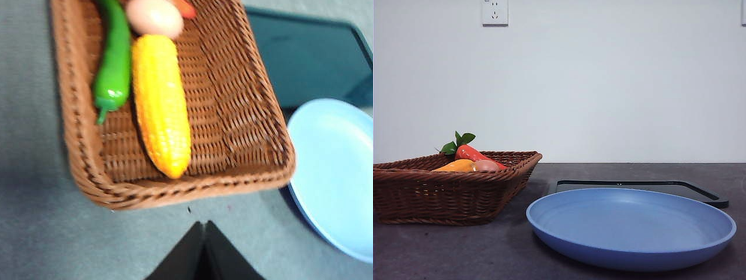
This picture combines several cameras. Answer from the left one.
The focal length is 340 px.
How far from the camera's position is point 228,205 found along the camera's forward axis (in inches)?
13.22

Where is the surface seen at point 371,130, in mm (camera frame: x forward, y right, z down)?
(450, 250, -13)

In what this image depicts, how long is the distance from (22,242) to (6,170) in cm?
5.8

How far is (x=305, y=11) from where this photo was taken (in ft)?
1.799

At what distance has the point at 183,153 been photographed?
29.0cm

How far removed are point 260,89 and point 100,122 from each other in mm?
158

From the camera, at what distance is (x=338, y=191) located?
1.308 feet

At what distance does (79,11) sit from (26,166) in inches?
6.42

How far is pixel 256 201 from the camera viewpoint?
35.0 centimetres

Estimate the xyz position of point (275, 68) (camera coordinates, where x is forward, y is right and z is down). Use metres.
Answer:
(0.452, 0.118, -0.095)

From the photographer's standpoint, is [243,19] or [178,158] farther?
[243,19]

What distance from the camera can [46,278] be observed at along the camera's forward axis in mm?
253

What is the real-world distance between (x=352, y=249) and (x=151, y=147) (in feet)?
0.783

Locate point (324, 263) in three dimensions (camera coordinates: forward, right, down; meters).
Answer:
(0.348, 0.144, 0.129)

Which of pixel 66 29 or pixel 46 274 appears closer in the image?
pixel 46 274

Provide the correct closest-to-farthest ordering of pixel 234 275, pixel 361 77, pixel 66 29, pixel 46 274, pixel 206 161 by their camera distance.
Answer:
pixel 234 275
pixel 46 274
pixel 66 29
pixel 206 161
pixel 361 77

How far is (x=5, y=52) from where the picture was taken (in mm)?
321

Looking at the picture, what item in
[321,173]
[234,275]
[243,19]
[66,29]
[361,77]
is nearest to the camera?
[234,275]

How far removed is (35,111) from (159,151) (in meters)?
0.116

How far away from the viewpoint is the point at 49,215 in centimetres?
27.3

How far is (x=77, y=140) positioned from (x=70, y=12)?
0.116 meters

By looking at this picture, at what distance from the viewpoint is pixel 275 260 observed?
1.074 feet
